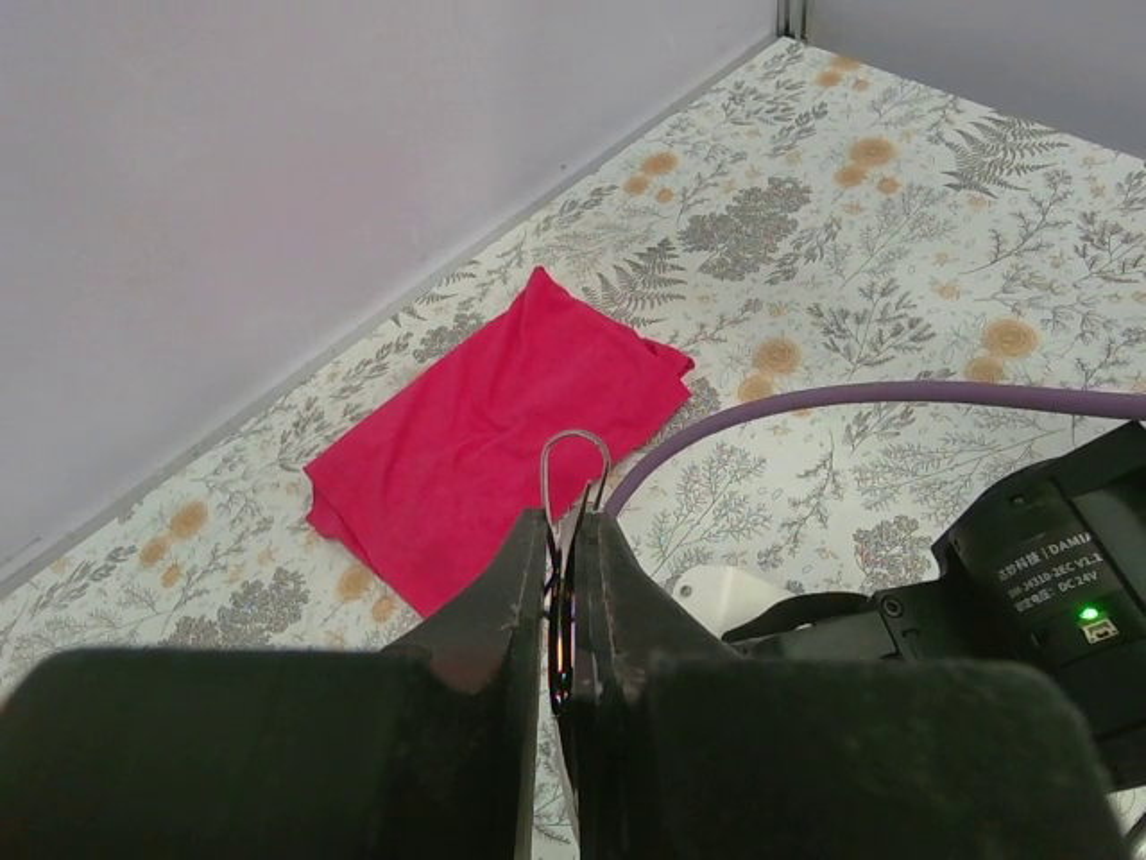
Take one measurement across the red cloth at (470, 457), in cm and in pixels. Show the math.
True span ≈ 30.4 cm
Endpoints: (357, 555), (625, 326)
Span in the image = √((625 - 357)² + (555 - 326)²) = 353 px
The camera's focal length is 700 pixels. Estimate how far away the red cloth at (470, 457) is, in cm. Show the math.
Distance = focal length · true span / span in the image = 700 · 30.4 / 353 = 60.3 cm
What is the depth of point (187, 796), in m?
0.029
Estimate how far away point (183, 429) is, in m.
0.703
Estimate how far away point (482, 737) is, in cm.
4.7
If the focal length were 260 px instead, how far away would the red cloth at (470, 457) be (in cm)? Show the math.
Distance = focal length · true span / span in the image = 260 · 30.4 / 353 = 22.4 cm
